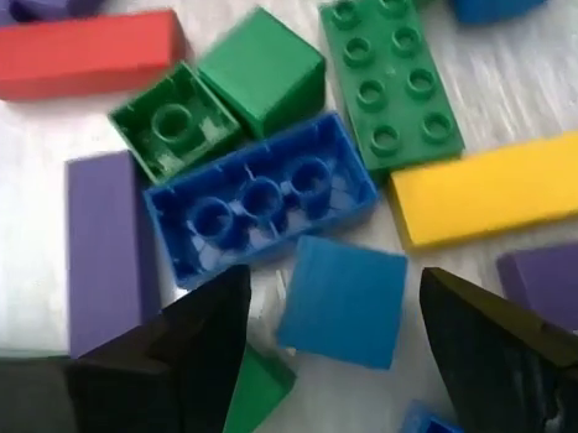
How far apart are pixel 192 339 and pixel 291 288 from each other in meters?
0.040

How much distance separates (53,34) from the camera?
0.485 feet

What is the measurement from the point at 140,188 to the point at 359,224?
75 mm

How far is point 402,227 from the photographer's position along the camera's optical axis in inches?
4.97

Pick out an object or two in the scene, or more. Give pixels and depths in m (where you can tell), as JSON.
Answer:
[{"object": "small blue square block", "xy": [342, 300], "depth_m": 0.102}, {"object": "yellow long brick", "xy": [521, 184], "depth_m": 0.120}, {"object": "long blue brick", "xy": [261, 215]}, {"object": "green studded brick", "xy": [391, 77], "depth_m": 0.129}]

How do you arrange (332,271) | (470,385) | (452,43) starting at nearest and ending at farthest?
(470,385) < (332,271) < (452,43)

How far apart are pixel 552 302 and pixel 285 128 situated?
95mm

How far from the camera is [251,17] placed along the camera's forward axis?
4.95 inches

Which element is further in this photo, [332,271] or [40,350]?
[40,350]

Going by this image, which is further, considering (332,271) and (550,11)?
(550,11)

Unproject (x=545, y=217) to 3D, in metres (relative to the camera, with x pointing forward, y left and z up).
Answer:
(0.116, -0.075, 0.000)

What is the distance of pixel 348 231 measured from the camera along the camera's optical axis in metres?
0.135

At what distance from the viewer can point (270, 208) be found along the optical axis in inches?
5.17

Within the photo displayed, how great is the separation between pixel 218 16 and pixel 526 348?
0.512 ft

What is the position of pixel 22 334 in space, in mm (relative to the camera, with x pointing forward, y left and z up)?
(135, 91, -40)

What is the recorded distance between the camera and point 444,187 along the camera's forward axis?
0.122 m

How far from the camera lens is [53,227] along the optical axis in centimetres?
14.4

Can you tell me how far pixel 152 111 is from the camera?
0.448 ft
